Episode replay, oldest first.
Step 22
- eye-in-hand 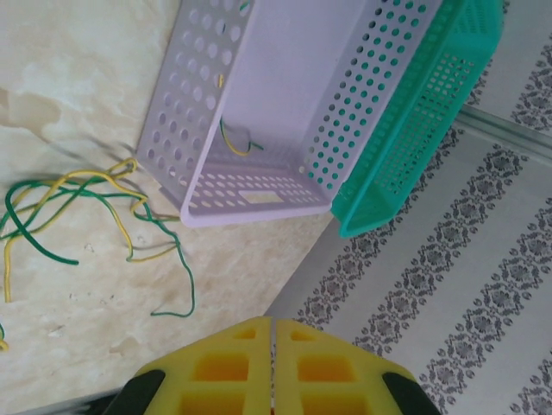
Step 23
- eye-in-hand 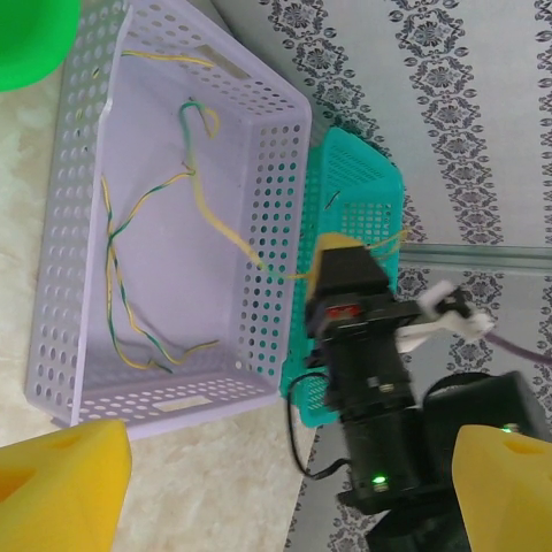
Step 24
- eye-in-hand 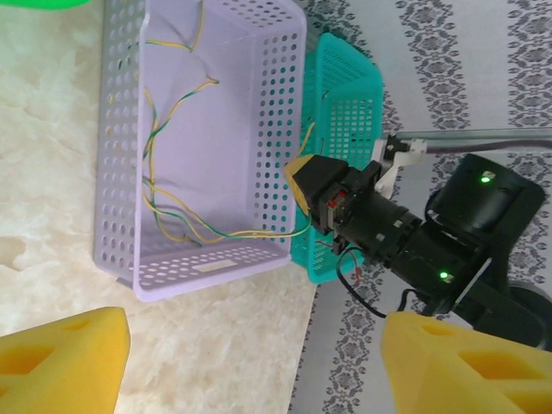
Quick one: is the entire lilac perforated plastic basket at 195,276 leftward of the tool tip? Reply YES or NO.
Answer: YES
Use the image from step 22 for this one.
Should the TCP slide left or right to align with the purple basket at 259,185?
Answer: left
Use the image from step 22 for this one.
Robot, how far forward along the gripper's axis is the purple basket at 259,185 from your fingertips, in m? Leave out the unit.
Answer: 0.273
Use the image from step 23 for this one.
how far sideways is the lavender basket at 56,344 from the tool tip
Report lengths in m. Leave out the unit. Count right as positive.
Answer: -0.170
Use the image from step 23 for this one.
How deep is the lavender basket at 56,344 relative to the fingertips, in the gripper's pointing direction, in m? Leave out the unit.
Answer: 0.200
